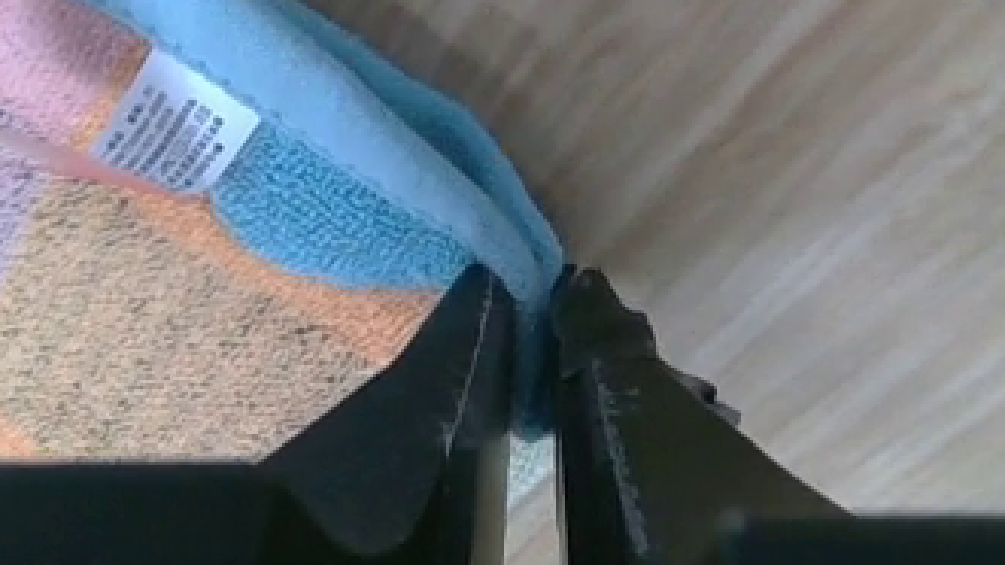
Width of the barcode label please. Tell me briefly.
The barcode label has a width of 0.6 inches.
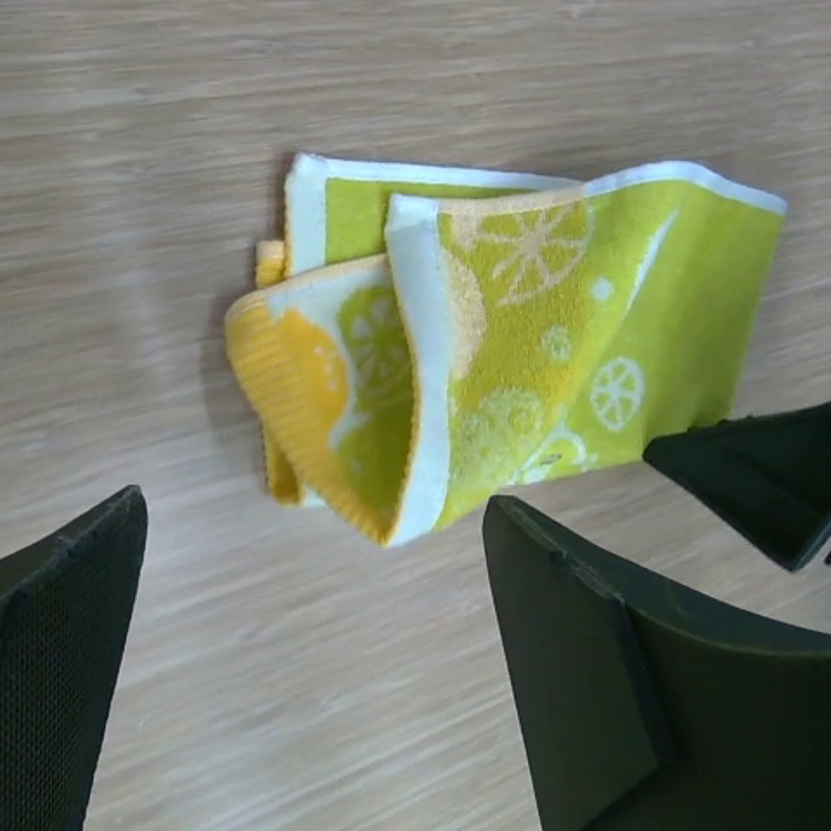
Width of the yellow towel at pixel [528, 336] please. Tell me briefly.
The yellow towel at pixel [528, 336] has a width of 4.8 inches.
